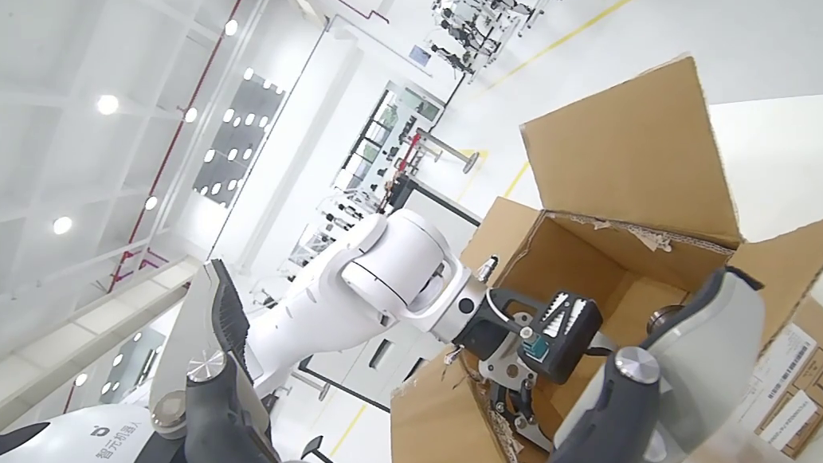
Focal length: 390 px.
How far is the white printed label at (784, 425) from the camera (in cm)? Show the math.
True span ≈ 4.5 cm
Endpoints: (769, 442), (810, 398)
Span in the image = √((810 − 769)² + (442 − 398)²) = 60 px
Depth = focal length × true span / span in the image = 390 × 4.5 / 60 = 29.2 cm
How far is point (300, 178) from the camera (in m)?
4.952
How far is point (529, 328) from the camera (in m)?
0.297
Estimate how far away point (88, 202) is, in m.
3.523
